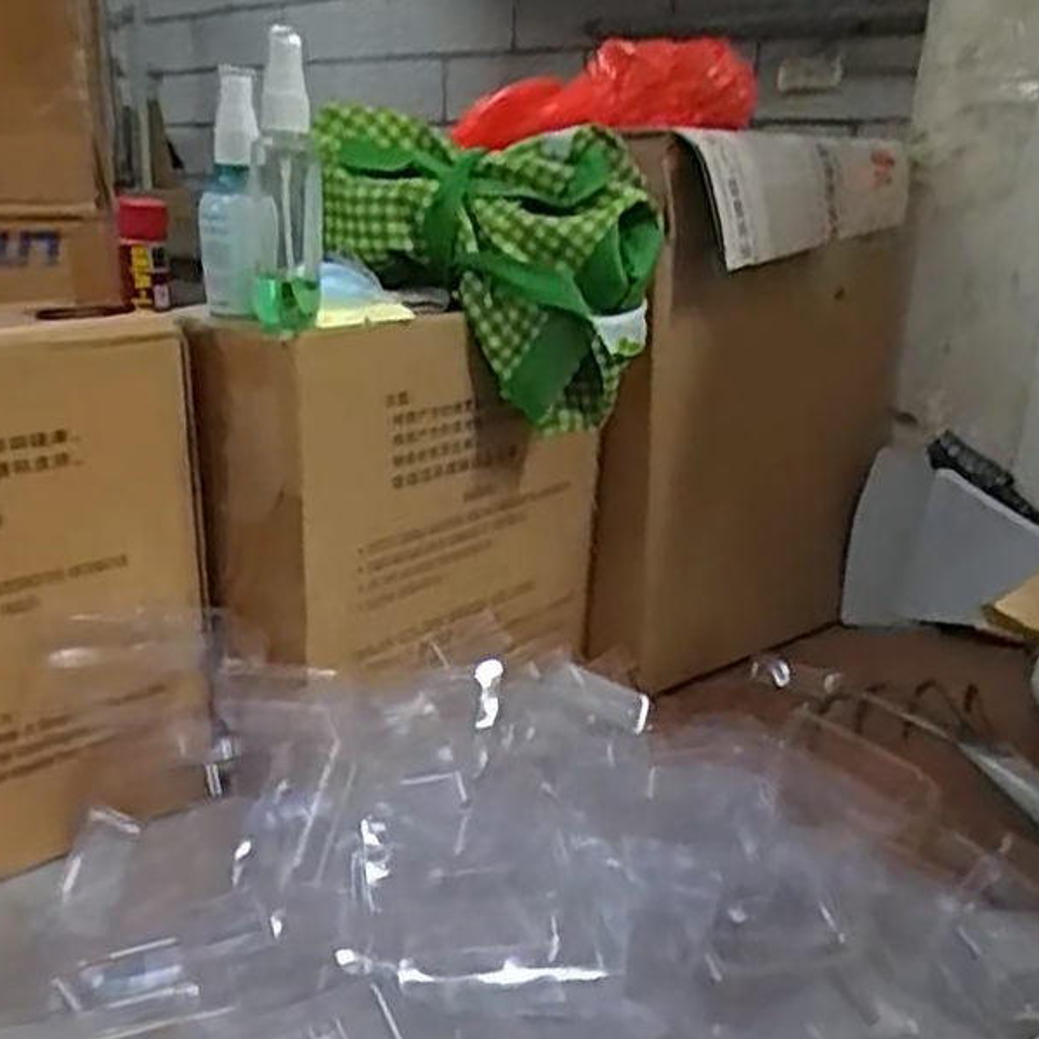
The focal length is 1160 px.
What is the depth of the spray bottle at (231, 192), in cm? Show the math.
Opposite edges: (231, 66), (225, 317)
Physical span ≈ 13.0 cm
Span in the image = sqrt((231 - 225)^2 + (317 - 66)^2) = 251 px
Depth = focal length * physical span / span in the image = 1160 * 13.0 / 251 = 60.1 cm
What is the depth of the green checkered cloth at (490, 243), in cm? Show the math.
Opposite edges: (323, 239), (663, 239)
Physical span ≈ 19.8 cm
Span in the image = 663 - 323 = 340 px
Depth = focal length * physical span / span in the image = 1160 * 19.8 / 340 = 67.6 cm
